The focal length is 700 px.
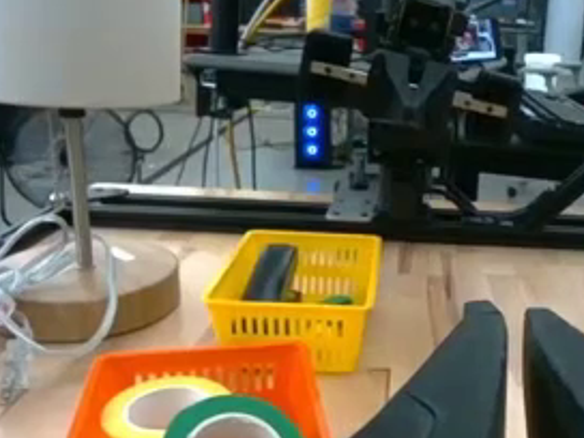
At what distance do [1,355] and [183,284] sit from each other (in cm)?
13.4

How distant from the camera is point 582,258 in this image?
0.574 metres

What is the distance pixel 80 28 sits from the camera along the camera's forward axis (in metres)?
0.454

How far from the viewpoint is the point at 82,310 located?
0.496 m

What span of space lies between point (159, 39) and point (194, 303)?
18.5cm

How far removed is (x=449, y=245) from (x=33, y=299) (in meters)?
0.330

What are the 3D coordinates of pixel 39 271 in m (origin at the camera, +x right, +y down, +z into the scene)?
(-0.167, 0.036, 0.524)

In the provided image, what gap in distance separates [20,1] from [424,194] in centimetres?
36.9

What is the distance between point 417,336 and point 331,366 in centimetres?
7.0

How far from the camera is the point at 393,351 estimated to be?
0.450 m

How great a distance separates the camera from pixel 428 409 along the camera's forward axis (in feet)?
0.231

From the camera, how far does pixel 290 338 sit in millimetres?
425

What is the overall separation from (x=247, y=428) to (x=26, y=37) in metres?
0.277

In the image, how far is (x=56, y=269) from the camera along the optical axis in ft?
1.741

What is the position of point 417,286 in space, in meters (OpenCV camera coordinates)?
(0.098, 0.053, 0.536)

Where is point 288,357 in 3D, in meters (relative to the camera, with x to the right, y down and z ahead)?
(0.000, 0.075, 0.388)

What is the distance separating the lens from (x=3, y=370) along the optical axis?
457mm

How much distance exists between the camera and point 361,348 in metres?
0.455
